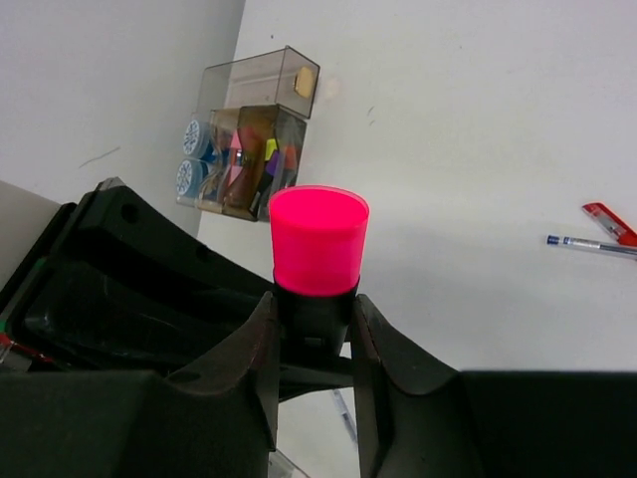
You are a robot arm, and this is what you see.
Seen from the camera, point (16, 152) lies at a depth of 60.0 cm.
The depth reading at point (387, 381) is 7.0 cm.
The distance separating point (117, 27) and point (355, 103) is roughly 45.9 cm.
